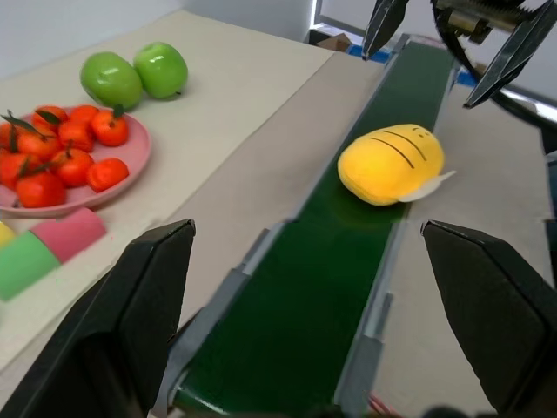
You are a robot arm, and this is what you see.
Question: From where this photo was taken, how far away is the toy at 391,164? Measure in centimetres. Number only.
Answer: 28.0

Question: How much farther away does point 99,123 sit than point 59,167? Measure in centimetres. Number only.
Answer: 5.4

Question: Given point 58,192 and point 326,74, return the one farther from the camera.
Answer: point 326,74

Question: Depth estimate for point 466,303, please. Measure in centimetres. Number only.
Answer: 8.0

